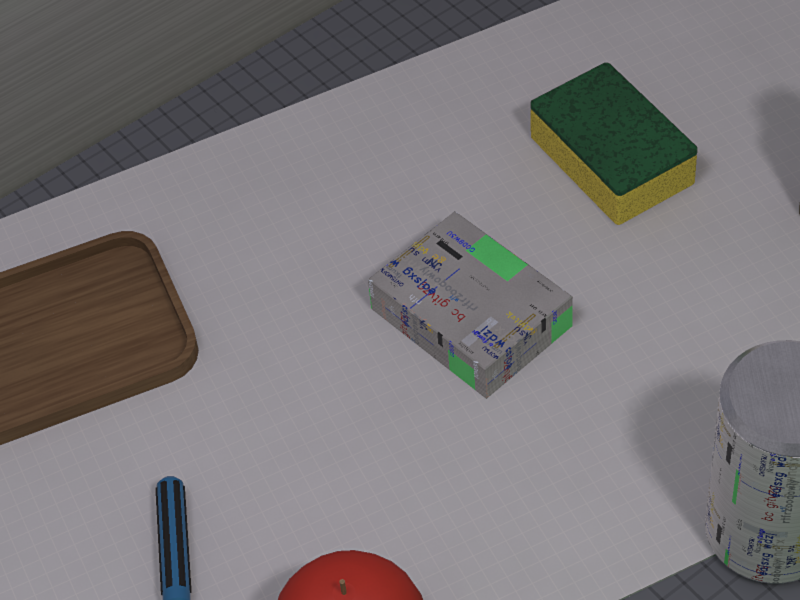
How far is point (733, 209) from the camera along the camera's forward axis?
3.691 feet

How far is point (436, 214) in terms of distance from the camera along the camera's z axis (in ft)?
3.730

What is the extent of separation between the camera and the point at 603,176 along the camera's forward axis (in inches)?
43.51

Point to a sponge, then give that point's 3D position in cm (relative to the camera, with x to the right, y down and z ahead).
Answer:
(613, 143), at (12.3, -9.0, 112.0)

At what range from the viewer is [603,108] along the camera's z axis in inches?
44.78

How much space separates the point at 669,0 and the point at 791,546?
0.431 meters

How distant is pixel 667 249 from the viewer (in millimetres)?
1109

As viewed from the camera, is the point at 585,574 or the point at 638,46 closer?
the point at 585,574

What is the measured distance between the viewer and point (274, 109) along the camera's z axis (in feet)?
3.941

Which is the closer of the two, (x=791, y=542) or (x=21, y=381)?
(x=791, y=542)

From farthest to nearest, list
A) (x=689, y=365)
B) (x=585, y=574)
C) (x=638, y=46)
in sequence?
(x=638, y=46)
(x=689, y=365)
(x=585, y=574)

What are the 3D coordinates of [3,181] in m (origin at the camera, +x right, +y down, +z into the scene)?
(-0.295, -0.088, 1.440)

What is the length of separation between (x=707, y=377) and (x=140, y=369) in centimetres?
31.2

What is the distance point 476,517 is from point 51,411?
23.9 cm

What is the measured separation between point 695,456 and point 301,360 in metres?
0.223

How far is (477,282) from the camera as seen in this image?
3.501 feet

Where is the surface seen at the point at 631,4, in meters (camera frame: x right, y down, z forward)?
(0.148, -0.189, 1.237)

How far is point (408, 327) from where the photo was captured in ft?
3.517
